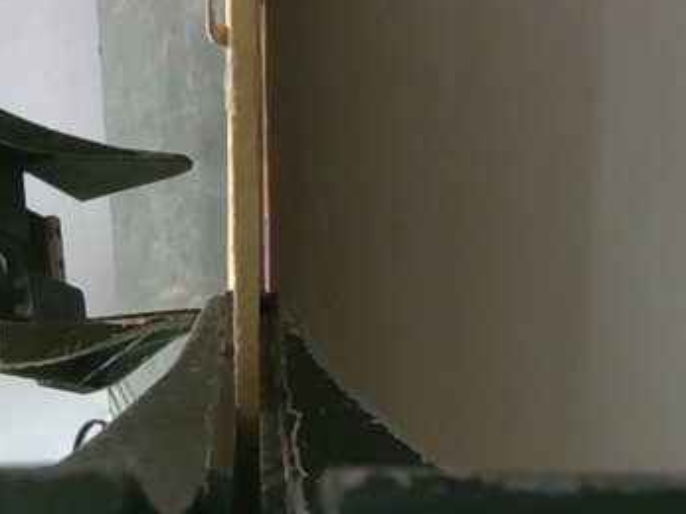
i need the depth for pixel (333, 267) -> 349 mm
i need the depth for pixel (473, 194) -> 258 mm
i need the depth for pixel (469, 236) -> 262 mm
